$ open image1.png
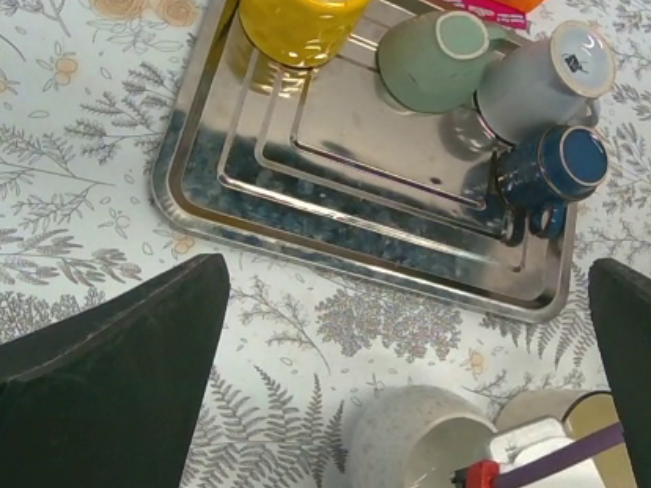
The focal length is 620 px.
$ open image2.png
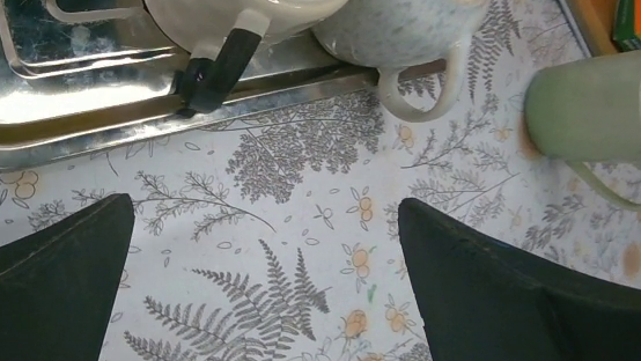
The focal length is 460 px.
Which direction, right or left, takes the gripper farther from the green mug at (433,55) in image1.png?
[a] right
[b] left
b
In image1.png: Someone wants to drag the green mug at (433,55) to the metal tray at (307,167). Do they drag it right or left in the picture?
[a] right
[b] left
b
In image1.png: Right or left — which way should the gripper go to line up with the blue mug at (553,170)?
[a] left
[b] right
b
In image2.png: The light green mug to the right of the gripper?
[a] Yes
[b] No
a
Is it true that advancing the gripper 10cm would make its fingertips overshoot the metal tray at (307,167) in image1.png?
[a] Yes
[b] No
b
